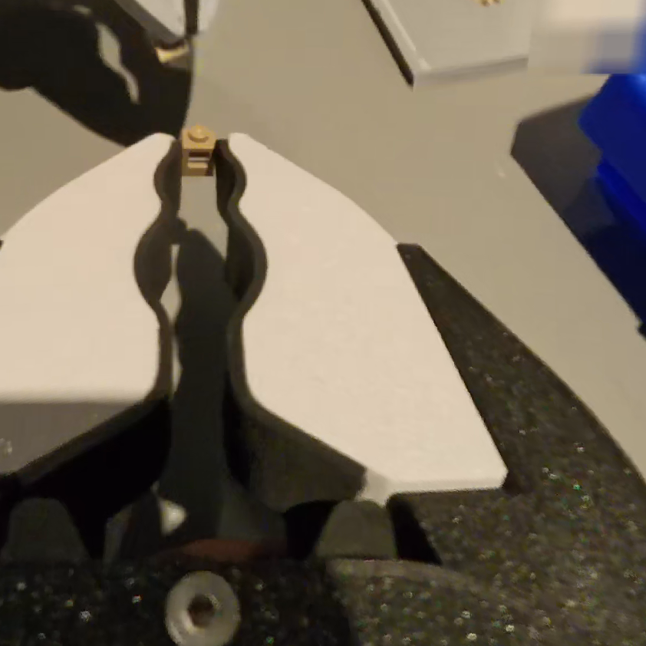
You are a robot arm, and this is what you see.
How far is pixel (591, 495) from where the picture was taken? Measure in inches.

roughly 2.9 in

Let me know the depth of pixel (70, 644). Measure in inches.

roughly 2.0 in

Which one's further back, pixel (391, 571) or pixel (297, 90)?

pixel (297, 90)

